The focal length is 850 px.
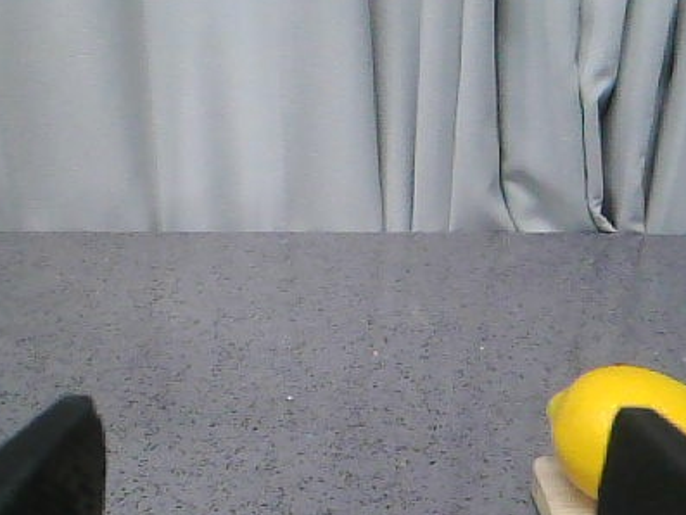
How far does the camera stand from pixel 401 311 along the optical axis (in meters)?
0.617

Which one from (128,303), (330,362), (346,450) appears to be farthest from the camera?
(128,303)

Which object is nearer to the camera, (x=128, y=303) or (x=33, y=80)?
(x=128, y=303)

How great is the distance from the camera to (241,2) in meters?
0.664

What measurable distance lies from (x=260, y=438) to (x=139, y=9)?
36.7cm

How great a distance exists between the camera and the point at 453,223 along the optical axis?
0.745m

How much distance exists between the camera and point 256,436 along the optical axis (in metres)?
0.485

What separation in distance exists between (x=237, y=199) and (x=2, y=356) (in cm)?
24.6

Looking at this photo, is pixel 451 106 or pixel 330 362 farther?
pixel 451 106

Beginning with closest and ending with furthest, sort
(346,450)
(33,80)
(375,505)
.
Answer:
(375,505)
(346,450)
(33,80)

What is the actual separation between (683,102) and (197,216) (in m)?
0.419

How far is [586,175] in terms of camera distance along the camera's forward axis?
717 mm

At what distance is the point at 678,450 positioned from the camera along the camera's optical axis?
99mm

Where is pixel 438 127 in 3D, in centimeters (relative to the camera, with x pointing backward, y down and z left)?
(-70.5, -10.9, -7.9)

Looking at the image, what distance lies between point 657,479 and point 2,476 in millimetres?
72

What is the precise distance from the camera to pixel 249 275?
26.29 inches

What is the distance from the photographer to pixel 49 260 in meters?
0.687

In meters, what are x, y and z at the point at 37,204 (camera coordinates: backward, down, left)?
(-0.725, -0.045, 0.258)

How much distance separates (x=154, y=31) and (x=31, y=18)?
9.1 centimetres

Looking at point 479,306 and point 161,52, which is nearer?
point 479,306

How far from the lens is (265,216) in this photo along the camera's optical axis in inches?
29.24

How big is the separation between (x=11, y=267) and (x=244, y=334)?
0.703ft

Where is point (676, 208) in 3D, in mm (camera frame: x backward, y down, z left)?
(-740, -43, -291)
